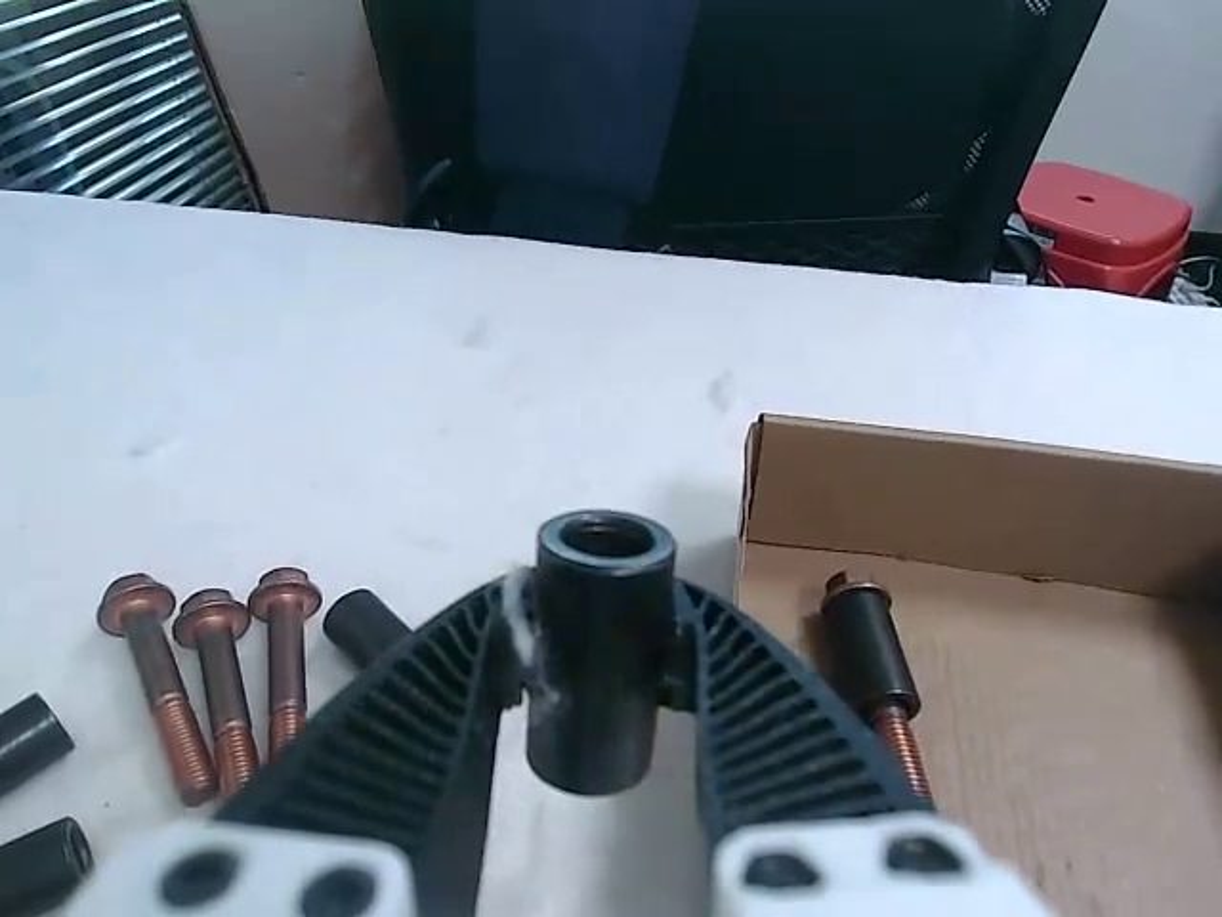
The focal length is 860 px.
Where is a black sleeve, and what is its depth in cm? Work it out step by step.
Position in the image: (606, 698)
Edge pixels: (591, 511), (591, 795)
Span in the image = 795 − 511 = 284 px
Actual span ≈ 4.2 cm
Depth = focal length × actual span ÷ span in the image = 860 × 4.2 ÷ 284 = 12.7 cm
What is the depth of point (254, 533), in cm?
33.7
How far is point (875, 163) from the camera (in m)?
0.765
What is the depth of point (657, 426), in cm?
40.7
